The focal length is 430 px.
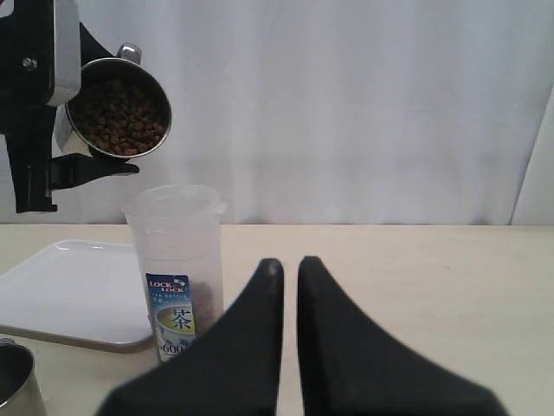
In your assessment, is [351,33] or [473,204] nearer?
[351,33]

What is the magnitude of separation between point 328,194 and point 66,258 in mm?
422

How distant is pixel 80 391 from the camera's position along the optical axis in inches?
15.93

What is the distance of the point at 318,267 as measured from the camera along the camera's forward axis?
0.11 meters

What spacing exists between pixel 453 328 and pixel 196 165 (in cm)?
45.0

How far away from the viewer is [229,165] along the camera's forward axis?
2.328 feet

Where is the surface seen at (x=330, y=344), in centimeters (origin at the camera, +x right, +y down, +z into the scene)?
(0.9, 2.6, 7.2)

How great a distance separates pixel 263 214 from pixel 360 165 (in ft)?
0.61

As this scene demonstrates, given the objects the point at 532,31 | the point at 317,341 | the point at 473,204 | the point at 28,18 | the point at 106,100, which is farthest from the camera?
the point at 473,204

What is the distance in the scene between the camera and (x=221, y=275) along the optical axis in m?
0.41

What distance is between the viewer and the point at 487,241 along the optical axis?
2.200ft

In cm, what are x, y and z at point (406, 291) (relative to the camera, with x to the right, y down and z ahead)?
(16.5, 12.8, 54.5)

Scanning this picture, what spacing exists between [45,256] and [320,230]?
433 millimetres

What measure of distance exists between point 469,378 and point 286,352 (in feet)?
0.58

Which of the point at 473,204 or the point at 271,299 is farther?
the point at 473,204

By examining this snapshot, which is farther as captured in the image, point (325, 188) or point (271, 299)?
point (325, 188)

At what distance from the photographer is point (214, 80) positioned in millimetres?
652

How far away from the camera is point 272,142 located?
68.9 centimetres

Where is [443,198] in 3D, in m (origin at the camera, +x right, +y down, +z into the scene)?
(0.278, 0.012, 0.714)

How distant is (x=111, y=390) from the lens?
1.328 ft

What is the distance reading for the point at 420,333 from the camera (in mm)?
470

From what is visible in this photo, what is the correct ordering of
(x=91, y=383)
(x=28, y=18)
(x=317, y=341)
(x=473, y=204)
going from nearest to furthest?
(x=317, y=341) → (x=28, y=18) → (x=91, y=383) → (x=473, y=204)

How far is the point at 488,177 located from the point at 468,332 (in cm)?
31.5
